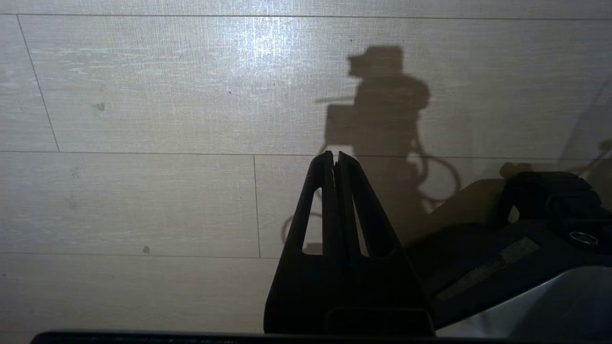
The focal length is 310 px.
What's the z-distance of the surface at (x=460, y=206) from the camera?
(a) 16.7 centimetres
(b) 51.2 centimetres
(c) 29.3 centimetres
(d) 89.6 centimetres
(b) 51.2 centimetres
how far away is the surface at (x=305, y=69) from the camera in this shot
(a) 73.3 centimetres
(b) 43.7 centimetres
(b) 43.7 centimetres
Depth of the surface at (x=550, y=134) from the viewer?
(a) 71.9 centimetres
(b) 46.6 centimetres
(b) 46.6 centimetres
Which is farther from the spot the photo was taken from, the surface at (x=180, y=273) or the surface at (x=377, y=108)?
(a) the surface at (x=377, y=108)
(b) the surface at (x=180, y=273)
(b) the surface at (x=180, y=273)
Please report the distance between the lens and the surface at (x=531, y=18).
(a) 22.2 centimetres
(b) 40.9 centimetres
(b) 40.9 centimetres
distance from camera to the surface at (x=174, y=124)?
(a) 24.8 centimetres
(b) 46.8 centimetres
(b) 46.8 centimetres
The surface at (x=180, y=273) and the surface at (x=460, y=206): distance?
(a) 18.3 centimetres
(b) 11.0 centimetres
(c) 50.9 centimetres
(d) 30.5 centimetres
(c) 50.9 centimetres
